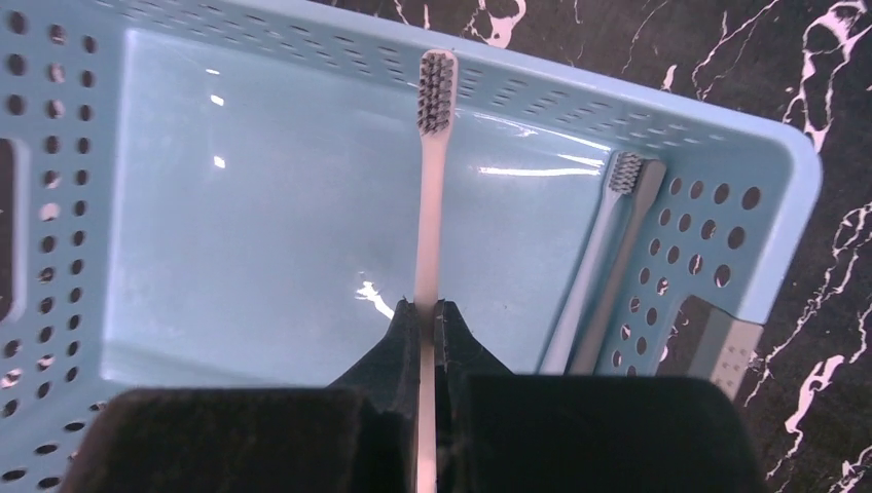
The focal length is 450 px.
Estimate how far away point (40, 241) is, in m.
0.192
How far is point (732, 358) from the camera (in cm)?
15.7
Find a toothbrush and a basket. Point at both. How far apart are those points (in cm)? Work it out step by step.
Toothbrush: at (437, 86), depth ~ 12.0 cm
Basket: at (210, 148), depth ~ 22.1 cm
Offset across the image ~ 11.3 cm
Depth offset = 22.1 - 12.0 = 10.1 cm
Distance = sqrt(offset across the image**2 + depth offset**2) = sqrt(11.3**2 + 10.1**2) = 15.2 cm
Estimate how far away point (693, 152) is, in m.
0.184
